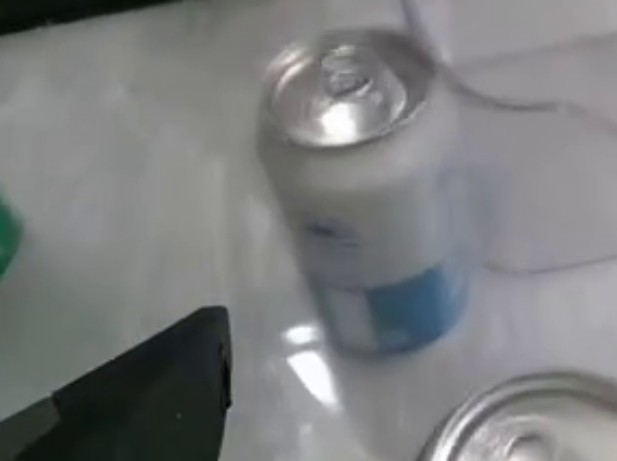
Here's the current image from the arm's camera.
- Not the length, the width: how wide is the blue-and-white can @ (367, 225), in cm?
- Approximately 6.2 centimeters.
